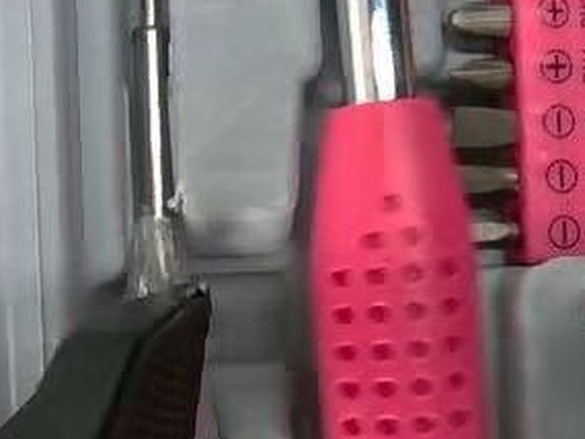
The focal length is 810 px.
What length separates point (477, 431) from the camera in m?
0.096

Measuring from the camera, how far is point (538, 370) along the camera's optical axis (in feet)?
0.346

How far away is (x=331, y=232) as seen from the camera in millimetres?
101

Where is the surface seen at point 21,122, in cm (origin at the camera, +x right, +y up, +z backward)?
(-3.3, 1.2, -10.3)

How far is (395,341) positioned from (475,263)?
1.4 centimetres

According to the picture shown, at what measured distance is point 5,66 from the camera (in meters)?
0.103

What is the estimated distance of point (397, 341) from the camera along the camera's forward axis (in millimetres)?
97

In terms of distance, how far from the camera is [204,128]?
0.336 ft

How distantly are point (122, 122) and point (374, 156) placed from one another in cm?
3.1

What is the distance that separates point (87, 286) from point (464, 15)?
6.0 cm

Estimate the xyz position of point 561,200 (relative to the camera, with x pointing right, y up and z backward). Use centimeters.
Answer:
(3.6, 0.3, -10.6)

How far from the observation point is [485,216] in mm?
109

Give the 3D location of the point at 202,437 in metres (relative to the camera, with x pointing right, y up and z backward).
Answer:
(-0.012, -0.028, -0.104)

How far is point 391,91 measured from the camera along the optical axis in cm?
10.1

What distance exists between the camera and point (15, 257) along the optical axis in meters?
0.102

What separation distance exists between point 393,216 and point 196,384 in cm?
3.2

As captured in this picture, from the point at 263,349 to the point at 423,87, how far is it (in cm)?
4.2

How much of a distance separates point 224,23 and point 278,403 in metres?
0.049
